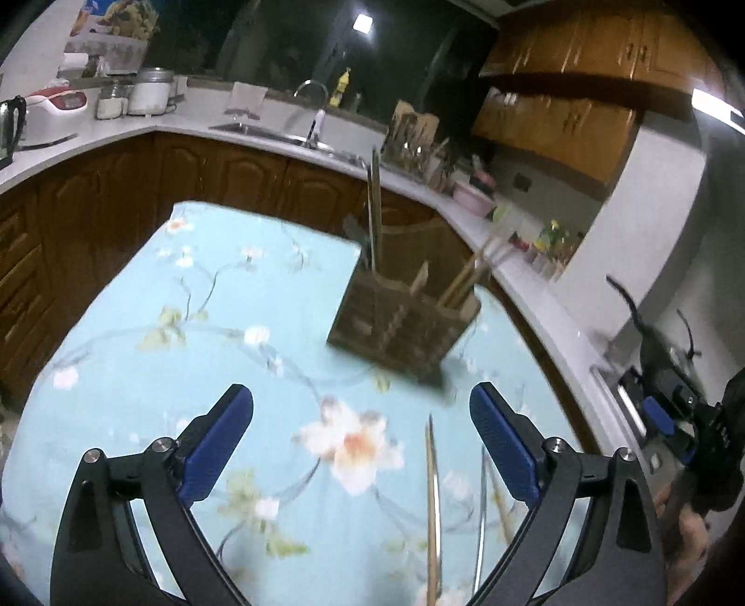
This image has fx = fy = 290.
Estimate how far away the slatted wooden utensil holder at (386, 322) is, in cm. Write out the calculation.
Physical span ~ 19.2 cm
Edge pixels: (385, 365), (444, 222)
Apparent span = sqrt((444 - 385)**2 + (365 - 222)**2) = 155 px
Distance = focal length * physical span / apparent span = 290 * 19.2 / 155 = 35.9 cm
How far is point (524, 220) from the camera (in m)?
1.380
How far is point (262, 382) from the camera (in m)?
0.280
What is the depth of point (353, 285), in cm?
31.3
